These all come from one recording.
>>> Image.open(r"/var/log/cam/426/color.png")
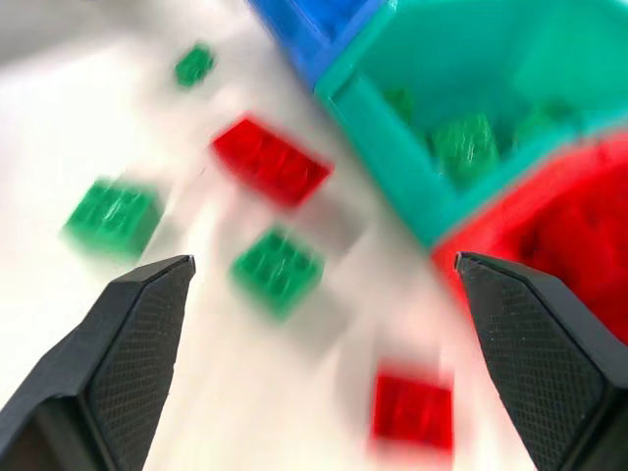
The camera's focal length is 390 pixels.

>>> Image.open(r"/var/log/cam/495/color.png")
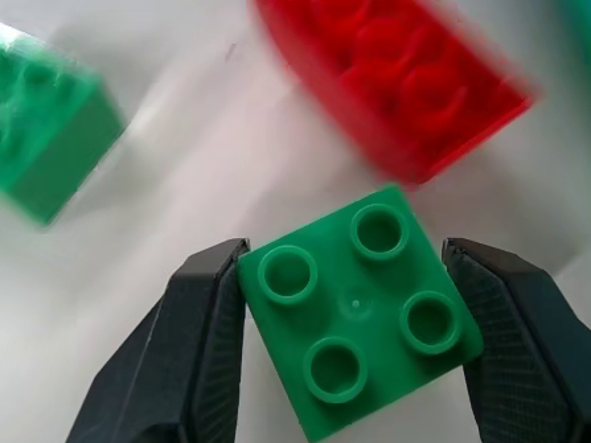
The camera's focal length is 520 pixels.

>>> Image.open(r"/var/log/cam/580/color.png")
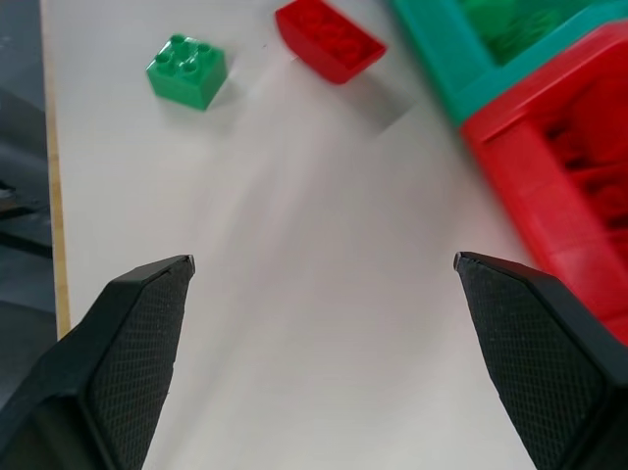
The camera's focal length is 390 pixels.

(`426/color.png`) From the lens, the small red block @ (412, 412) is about 0.161 m away.
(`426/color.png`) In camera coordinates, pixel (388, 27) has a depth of 0.212 m.
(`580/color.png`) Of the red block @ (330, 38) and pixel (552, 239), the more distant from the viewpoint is the red block @ (330, 38).
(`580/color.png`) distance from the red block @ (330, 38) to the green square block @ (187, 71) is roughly 0.084 m
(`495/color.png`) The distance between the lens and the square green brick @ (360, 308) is 0.087 m.
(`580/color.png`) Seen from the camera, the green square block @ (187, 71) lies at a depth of 0.213 m.
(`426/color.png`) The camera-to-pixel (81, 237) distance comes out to 0.182 m.
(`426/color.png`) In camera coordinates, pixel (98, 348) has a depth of 0.061 m.
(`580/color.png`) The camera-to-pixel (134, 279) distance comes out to 0.078 m.
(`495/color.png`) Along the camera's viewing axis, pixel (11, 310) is 0.123 m out.
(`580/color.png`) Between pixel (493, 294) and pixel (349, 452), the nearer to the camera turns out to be pixel (493, 294).
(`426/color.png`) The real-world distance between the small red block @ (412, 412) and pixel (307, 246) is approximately 0.095 m.
